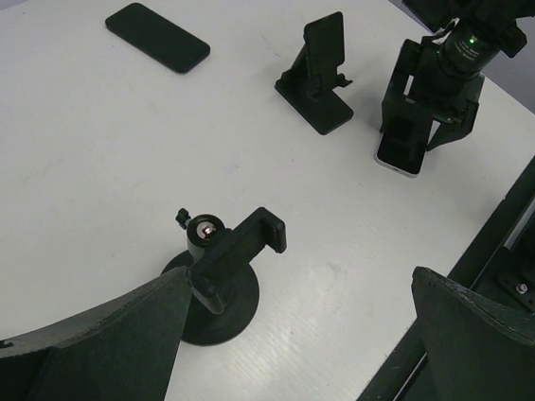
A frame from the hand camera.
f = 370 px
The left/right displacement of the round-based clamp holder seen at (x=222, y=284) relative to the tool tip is 5 cm to the left.
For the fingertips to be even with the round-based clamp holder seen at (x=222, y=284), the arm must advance 5 cm.
